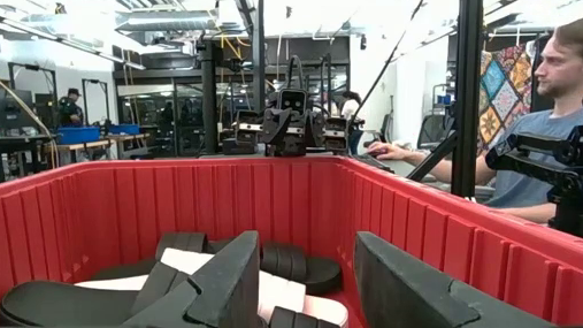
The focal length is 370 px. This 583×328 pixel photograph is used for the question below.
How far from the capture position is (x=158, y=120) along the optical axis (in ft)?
19.523

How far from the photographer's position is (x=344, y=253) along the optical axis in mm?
547

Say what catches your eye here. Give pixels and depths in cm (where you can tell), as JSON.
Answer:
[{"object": "person", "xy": [576, 96]}, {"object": "black slide", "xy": [70, 303], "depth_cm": 34.7}]

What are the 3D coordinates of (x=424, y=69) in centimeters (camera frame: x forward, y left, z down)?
(555.4, -191.5, -135.7)

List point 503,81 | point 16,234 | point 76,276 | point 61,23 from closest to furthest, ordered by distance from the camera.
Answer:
point 16,234 < point 76,276 < point 503,81 < point 61,23

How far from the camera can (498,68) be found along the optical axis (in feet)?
12.349

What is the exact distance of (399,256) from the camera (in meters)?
0.086

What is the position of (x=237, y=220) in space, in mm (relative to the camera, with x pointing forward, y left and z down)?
(591, 88, 91)

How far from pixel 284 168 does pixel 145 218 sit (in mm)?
236

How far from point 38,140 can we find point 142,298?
13.764 ft

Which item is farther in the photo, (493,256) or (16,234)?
(16,234)

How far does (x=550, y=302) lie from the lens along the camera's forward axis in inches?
7.62

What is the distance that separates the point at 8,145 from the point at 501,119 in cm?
478.5

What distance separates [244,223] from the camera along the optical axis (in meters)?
0.592

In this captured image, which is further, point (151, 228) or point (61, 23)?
point (61, 23)

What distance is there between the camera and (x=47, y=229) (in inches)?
16.96

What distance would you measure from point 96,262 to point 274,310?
1.073 ft

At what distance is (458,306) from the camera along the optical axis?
0.063 m
